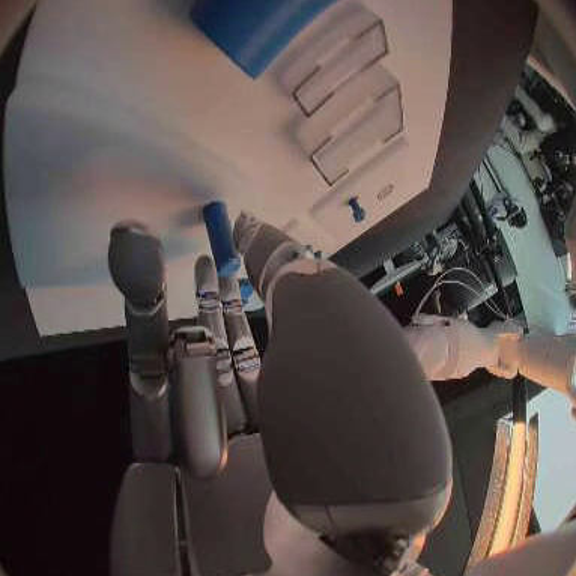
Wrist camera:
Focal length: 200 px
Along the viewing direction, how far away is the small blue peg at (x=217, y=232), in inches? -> 4.7 inches
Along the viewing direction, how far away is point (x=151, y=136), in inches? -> 3.0 inches
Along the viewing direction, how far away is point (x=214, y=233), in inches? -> 4.7 inches
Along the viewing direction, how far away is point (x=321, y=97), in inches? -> 3.6 inches
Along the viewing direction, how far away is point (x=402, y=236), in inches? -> 18.6 inches
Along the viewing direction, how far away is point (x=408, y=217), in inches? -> 14.4 inches
